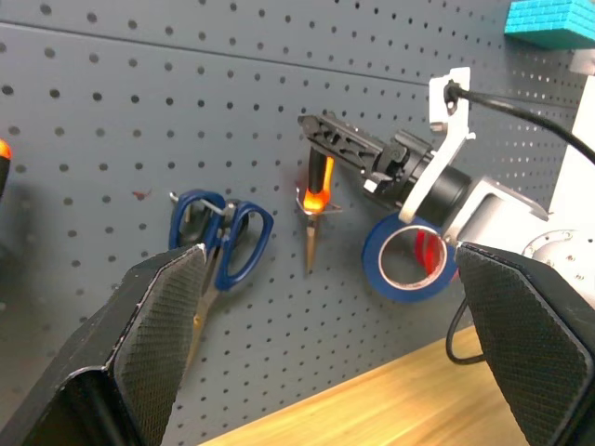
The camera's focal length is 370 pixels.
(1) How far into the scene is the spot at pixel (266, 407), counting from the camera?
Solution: 455 millimetres
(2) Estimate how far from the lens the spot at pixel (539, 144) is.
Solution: 583 millimetres
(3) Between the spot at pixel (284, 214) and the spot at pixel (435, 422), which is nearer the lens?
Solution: the spot at pixel (284, 214)
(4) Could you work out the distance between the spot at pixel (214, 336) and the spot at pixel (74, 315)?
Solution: 134 millimetres
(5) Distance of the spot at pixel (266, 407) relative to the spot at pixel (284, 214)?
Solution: 256 millimetres
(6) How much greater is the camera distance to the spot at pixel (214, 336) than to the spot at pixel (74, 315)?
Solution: 83 millimetres
